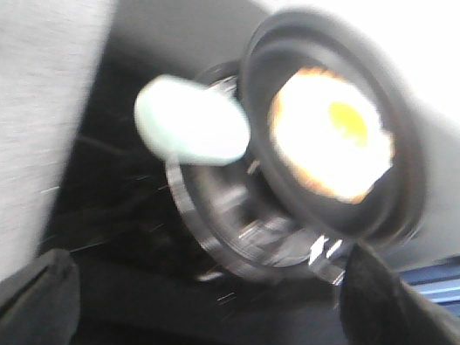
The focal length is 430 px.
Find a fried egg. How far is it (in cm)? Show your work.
Pixel: (330, 137)
Opposite edges: (281, 88), (374, 182)
Span in the image = √((374 − 281)² + (182 − 88)²) = 132 px
Real span ≈ 9.4 cm
Depth = focal length × real span ÷ span in the image = 430 × 9.4 ÷ 132 = 30.6 cm
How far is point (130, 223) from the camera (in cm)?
26.6
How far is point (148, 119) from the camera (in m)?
0.16
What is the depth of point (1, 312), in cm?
7.6
